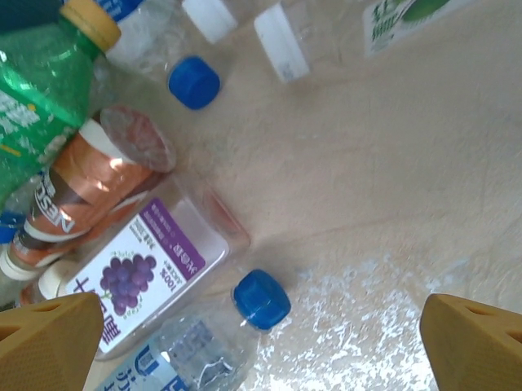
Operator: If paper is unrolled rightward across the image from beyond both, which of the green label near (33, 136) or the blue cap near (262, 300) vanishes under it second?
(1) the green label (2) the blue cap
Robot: 2
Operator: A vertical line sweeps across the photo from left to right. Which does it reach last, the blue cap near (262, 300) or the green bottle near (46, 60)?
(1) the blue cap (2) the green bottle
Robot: 1
